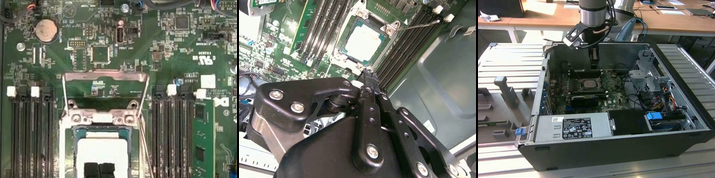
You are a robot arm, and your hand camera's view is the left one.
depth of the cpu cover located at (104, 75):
24.9 cm
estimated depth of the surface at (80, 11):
24.6 cm
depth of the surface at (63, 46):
24.5 cm
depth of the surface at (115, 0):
24.9 cm
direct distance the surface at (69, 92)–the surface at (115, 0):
9.4 cm
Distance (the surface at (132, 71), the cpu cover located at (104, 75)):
2.5 cm
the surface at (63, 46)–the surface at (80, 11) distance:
3.6 cm
